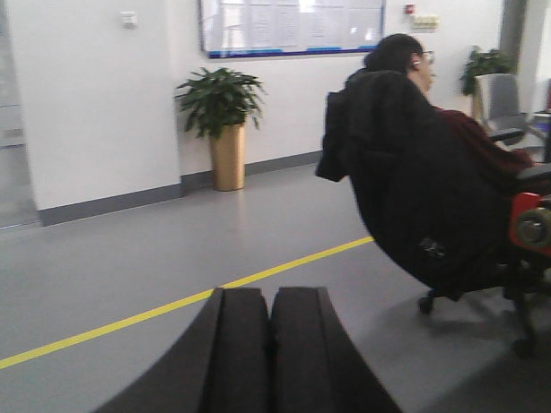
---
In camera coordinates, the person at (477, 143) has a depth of 1.49 m.
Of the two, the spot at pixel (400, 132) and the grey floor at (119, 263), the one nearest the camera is the spot at pixel (400, 132).
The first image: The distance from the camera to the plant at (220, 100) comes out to 3.28 m.
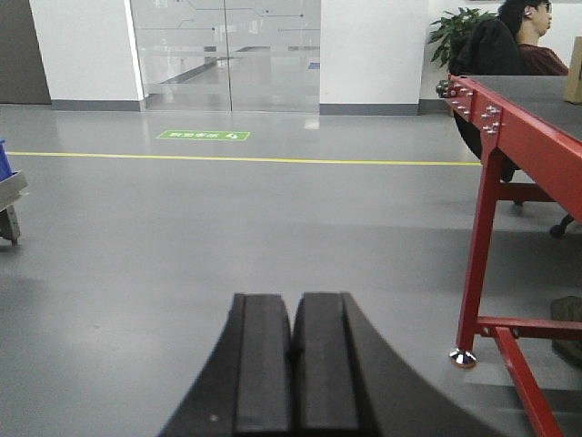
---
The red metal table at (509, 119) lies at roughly 1.05 m from the camera.
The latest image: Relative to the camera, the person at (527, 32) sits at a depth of 2.22 m.
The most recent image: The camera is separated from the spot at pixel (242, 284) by 1.73 m.
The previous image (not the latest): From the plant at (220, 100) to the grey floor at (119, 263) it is 1.53 m.
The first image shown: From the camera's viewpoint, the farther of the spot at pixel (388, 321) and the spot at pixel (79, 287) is the spot at pixel (79, 287).
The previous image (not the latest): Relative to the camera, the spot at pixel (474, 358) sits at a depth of 1.52 m.
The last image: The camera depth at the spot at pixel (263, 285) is 1.72 m.
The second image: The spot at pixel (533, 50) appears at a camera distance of 2.15 m.
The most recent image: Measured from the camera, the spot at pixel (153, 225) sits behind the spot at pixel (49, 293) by 0.49 m.
